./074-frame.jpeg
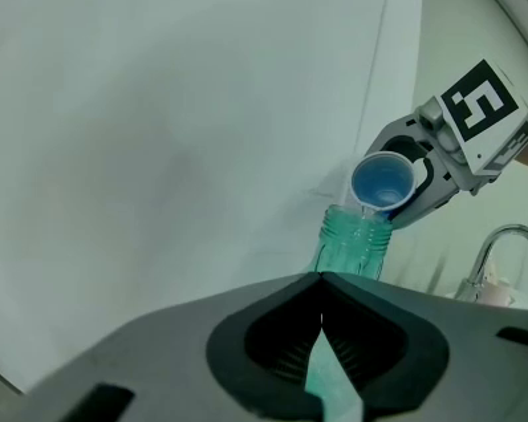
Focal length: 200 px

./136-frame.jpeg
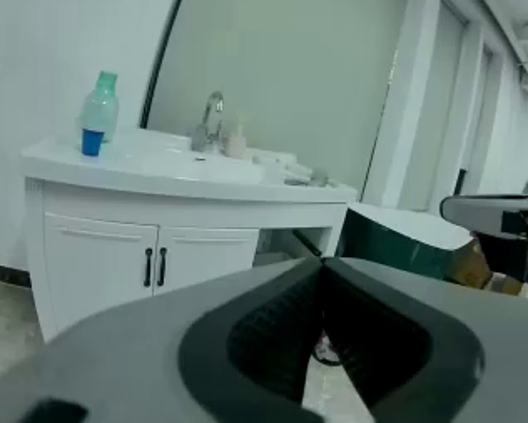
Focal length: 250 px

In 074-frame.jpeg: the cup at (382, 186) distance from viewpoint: 20.7 cm.
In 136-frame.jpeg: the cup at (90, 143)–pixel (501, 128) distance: 400.8 cm.
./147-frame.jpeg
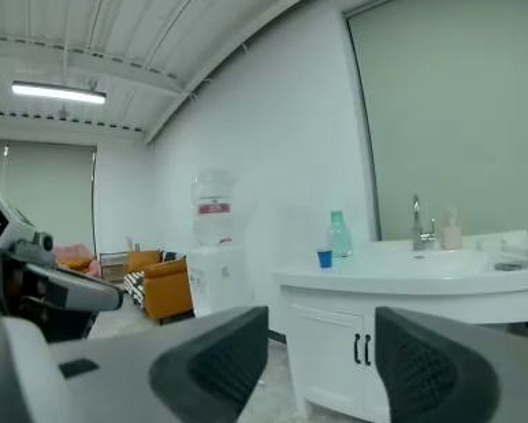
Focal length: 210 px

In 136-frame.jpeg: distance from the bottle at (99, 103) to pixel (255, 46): 78.0 cm.
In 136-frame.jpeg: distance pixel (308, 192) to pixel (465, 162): 280.3 cm.
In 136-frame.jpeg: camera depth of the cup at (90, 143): 65.8 cm.
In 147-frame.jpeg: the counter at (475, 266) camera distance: 40.4 cm.
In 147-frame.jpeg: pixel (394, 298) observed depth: 49.2 cm.
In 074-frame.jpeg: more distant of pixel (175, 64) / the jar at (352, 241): Pixel (175, 64).
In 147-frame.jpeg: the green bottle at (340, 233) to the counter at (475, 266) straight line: 62.8 cm.
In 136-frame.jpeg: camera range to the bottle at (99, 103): 76.9 cm.
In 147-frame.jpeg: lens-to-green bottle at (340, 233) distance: 98.2 cm.
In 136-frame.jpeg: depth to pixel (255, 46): 110.4 cm.
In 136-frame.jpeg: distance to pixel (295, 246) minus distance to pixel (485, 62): -73.8 cm.
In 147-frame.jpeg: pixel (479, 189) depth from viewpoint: 66.3 cm.
